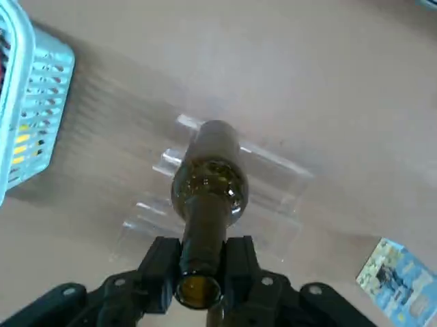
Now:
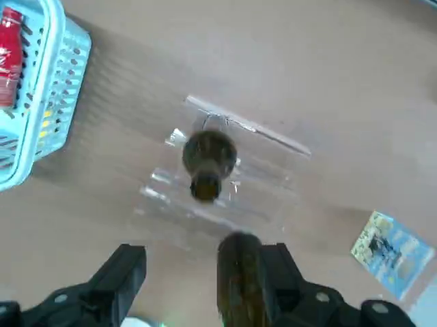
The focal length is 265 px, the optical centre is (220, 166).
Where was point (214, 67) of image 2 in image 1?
[207, 83]
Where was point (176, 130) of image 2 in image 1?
[168, 151]
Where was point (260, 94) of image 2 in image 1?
[257, 112]
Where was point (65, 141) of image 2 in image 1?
[49, 162]
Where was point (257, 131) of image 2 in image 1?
[254, 151]
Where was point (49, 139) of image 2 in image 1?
[29, 164]
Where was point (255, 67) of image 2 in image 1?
[251, 83]
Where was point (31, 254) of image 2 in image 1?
[13, 279]
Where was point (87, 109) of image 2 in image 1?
[71, 128]
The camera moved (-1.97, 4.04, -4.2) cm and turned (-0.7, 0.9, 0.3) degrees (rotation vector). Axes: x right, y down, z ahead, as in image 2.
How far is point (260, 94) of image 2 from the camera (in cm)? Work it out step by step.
In image 1: (257, 112)
Lens distortion: small
With the camera's turn undone = (257, 112) rotated by (0.7, -0.9, -0.3) degrees = (253, 109)
Disparity in y = 109 - 94 = 15 px
Pixels from centre = 109 - 166 = -57 px
Depth = (focal length * move down - pixels from centre * move ahead) / disparity = (265 * 4.04 - (-57) * (-4.2)) / 15 = (1070.6 - 239.4) / 15 = 831.2 / 15 = 55.4 cm
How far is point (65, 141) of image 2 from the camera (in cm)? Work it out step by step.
In image 1: (49, 162)
Lens distortion: small
With the camera's turn undone = (49, 162) rotated by (0.7, -0.9, -0.3) degrees = (43, 160)
Disparity in x = 43 - 65 = -22 px
Pixels from centre = 43 - 220 = -177 px
Depth = (focal length * move right - pixels from centre * move ahead) / disparity = (265 * (-1.97) - (-177) * (-4.2)) / (-22) = (-522.05 - 743.4) / (-22) = -1265.45 / (-22) = 57.5 cm
